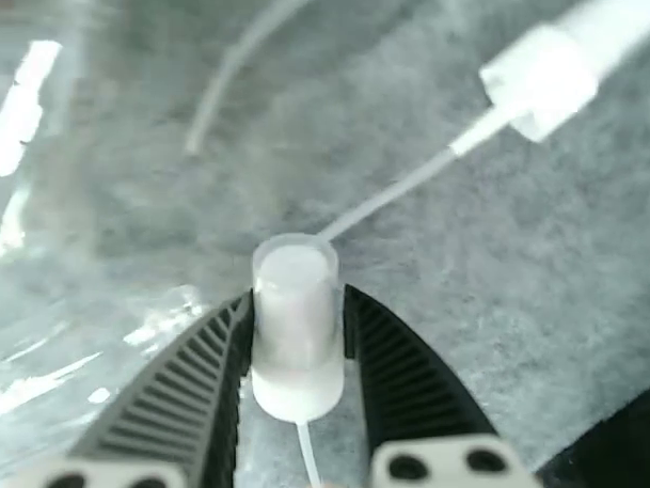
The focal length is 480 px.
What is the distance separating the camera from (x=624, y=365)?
171 mm

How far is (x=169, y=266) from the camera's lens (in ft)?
0.505

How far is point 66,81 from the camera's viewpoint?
0.127m

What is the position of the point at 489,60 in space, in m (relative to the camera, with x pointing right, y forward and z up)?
(0.041, 0.123, 0.046)

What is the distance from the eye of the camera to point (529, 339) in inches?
6.54

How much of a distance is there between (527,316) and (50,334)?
0.164 metres

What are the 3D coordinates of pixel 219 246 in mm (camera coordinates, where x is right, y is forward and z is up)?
(-33, 150, -1)

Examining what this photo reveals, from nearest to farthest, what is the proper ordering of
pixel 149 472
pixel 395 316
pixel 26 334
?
pixel 149 472, pixel 395 316, pixel 26 334

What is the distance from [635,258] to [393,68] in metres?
0.097

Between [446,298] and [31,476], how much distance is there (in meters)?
0.123

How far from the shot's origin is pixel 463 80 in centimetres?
12.6

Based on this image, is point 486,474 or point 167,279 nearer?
point 486,474

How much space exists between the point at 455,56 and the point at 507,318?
8.7 centimetres

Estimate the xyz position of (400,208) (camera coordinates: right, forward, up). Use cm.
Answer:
(2.3, 14.3, 1.0)

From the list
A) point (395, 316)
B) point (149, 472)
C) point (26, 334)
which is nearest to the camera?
point (149, 472)

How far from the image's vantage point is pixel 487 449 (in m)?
0.077

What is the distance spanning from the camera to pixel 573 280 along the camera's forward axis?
0.508ft

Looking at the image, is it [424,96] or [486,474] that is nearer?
[486,474]

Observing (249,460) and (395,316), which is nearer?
(395,316)

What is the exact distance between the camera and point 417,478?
7.3cm

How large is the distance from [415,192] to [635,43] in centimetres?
6.4

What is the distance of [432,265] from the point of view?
0.501 feet
